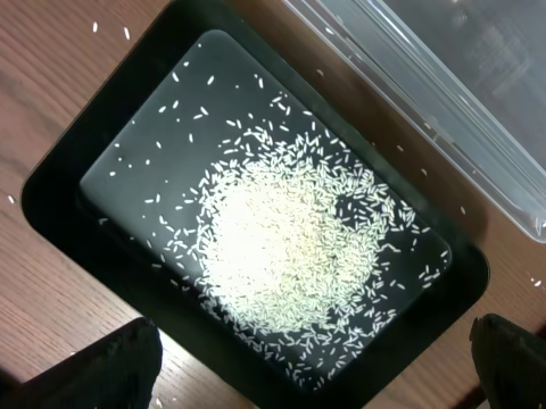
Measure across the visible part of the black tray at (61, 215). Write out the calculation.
True span ≈ 27.8 cm
Opposite edges: (99, 91), (412, 358)
Span in the image = √((412 − 99)² + (358 − 91)²) = 411 px
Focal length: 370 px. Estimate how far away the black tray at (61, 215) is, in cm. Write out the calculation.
Distance from the camera = focal length × true span ÷ span in the image = 370 × 27.8 ÷ 411 = 25.0 cm
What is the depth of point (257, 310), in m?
0.289
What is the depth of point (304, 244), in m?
0.279
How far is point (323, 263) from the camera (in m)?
0.282
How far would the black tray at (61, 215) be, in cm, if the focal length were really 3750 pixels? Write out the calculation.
Distance from the camera = focal length × true span ÷ span in the image = 3750 × 27.8 ÷ 411 = 253.6 cm
